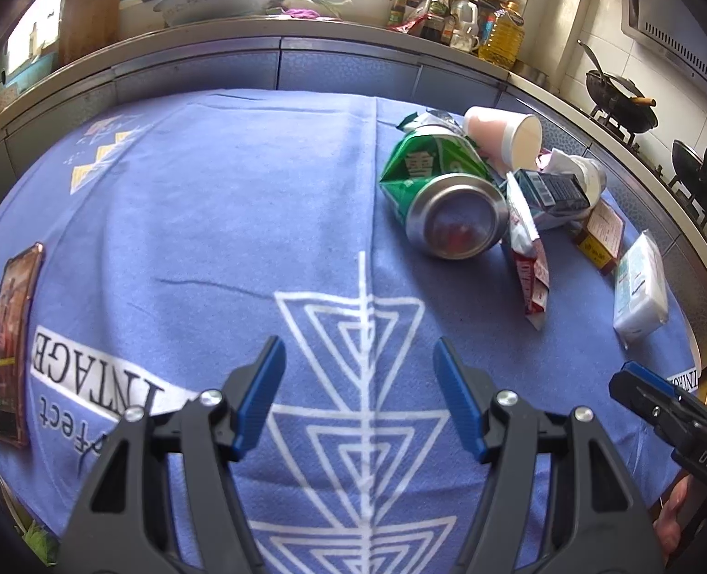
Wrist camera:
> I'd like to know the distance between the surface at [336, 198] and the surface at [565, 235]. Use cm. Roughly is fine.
24
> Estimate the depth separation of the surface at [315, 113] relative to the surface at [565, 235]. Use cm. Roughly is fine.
6
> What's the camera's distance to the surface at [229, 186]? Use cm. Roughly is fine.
19
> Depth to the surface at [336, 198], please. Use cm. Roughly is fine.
20
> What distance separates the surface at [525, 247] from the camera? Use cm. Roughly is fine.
13
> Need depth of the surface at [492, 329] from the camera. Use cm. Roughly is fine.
16
